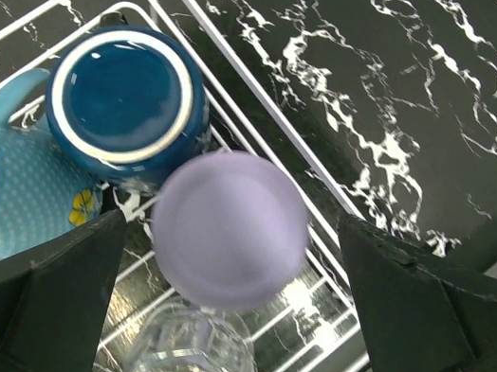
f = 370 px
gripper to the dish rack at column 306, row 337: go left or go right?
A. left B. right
B. right
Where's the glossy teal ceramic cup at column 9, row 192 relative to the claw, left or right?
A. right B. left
B. left
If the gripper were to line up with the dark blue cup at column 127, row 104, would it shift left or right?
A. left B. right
A. left
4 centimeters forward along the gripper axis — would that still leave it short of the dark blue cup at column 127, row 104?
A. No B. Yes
B. Yes
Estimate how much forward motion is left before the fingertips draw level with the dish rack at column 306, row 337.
0.6 centimeters
